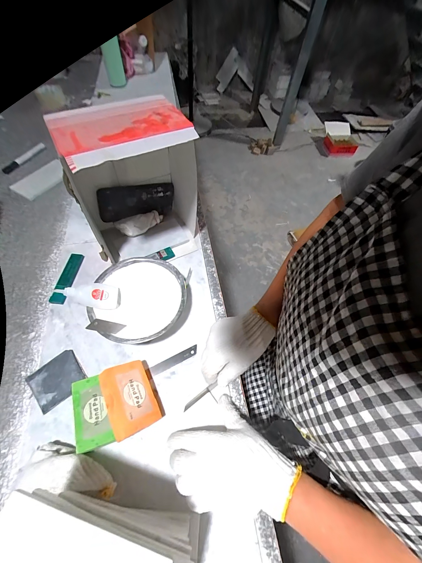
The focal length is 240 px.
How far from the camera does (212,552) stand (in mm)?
290

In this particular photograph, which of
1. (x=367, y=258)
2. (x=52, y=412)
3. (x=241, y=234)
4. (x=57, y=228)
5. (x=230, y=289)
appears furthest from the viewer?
(x=241, y=234)

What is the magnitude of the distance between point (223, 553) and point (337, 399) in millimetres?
287

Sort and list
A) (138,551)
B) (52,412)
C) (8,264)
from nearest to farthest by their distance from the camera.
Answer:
(138,551) < (52,412) < (8,264)

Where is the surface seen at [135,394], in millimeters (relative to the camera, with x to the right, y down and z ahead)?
(-109, 163, 341)

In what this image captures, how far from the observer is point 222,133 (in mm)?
2451

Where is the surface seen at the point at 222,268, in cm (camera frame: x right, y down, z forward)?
(7.3, -7.8, 145.3)

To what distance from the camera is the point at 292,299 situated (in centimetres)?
25.2

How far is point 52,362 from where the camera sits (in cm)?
39.2

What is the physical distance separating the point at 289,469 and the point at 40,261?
0.584 meters

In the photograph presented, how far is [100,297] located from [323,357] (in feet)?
1.149

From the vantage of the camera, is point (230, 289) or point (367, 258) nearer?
point (367, 258)

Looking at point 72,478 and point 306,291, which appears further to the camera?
point 72,478

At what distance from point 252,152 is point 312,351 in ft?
8.270

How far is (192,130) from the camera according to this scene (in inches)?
13.45

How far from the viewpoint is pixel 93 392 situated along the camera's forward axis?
1.150 feet

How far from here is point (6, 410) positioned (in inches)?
14.55

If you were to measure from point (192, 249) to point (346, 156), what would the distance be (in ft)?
8.137

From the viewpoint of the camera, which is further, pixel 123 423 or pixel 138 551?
pixel 123 423

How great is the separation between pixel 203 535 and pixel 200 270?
0.402m

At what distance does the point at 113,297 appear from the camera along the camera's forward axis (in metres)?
0.411

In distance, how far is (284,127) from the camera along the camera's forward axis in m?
2.334

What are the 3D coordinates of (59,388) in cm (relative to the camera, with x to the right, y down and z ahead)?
(-24.0, 17.0, 37.5)
